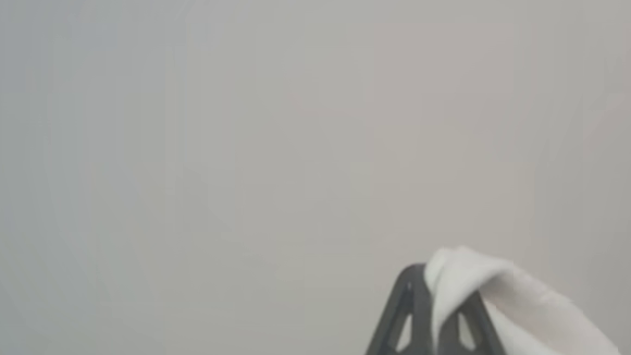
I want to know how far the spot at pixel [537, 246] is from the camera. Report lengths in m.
About 0.474 m.
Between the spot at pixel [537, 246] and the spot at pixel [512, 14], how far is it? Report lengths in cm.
About 22.3 cm.
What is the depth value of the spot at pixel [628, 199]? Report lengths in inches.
About 17.3 in.
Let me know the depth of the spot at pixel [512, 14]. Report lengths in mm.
About 372 mm.
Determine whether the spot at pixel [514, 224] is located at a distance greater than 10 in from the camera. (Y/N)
Y.
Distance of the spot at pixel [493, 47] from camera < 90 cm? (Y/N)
Y.
